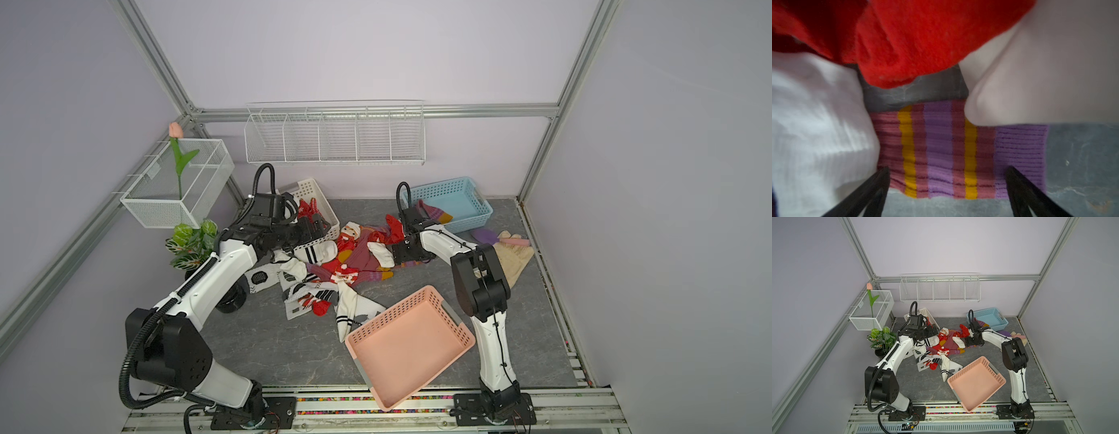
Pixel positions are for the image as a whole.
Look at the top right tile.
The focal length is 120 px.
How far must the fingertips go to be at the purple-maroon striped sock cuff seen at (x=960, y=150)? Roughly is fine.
The gap is 2 cm.
